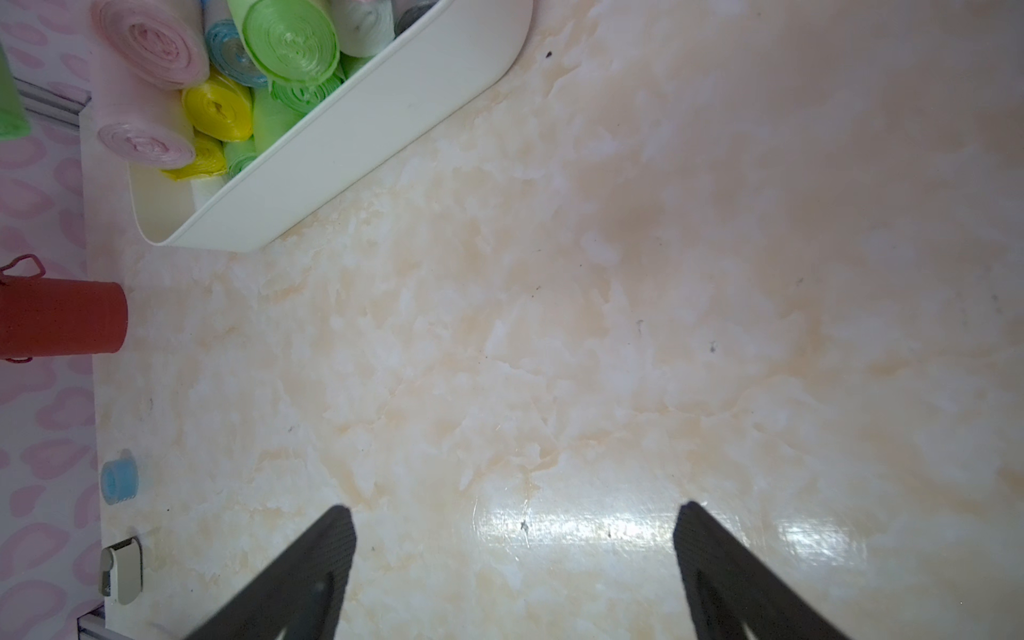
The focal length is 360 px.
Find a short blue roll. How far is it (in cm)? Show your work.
Location: (117, 483)
Opposite edges: (113, 460), (124, 500)
Size in pixels = sqrt((124 - 113)^2 + (500 - 460)^2) = 41 px
Physical size: about 5.0 cm
Depth = focal length * physical size / size in pixels = 360 * 5.0 / 41 = 43.9 cm
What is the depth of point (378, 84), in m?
0.20
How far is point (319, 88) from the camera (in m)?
0.23
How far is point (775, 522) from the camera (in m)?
0.18
